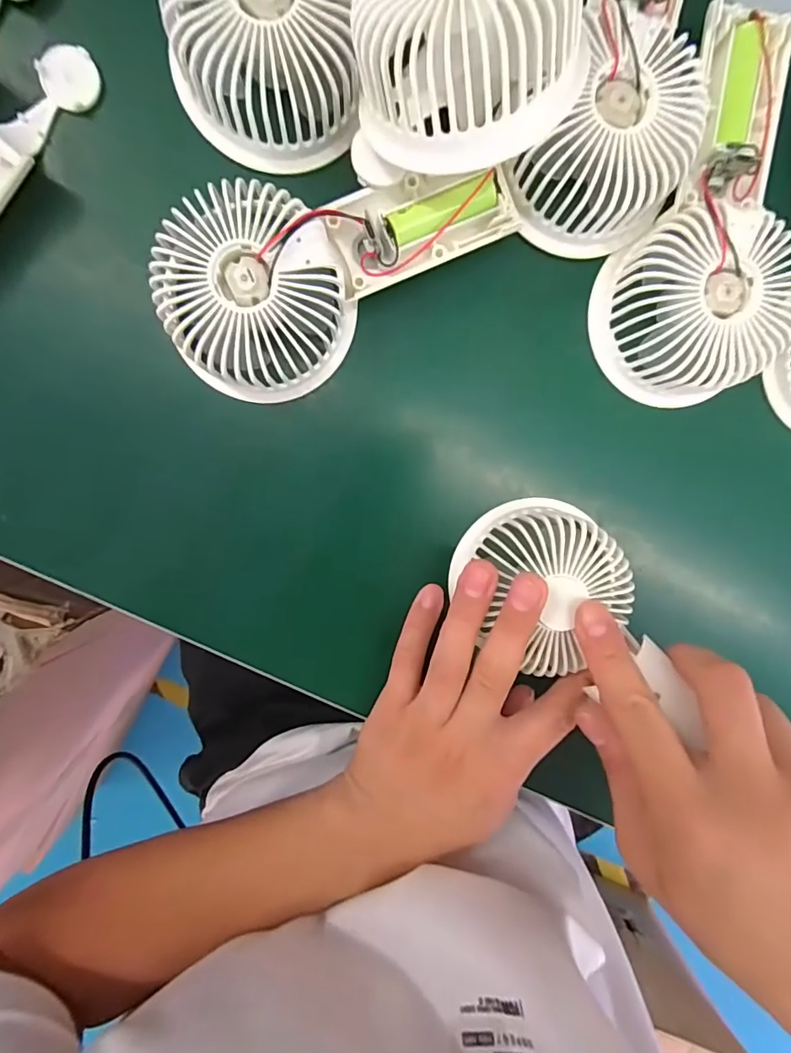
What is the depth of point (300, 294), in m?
0.20
